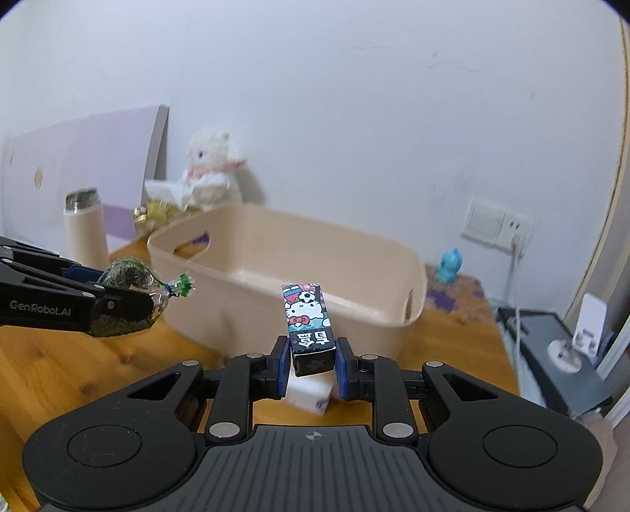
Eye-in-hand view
- What is the depth value of the small cartoon box? (Unit: centimetres) Digits only.
= 14.1
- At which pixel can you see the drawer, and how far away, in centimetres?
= not in view
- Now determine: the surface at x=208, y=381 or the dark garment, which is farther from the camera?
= not found
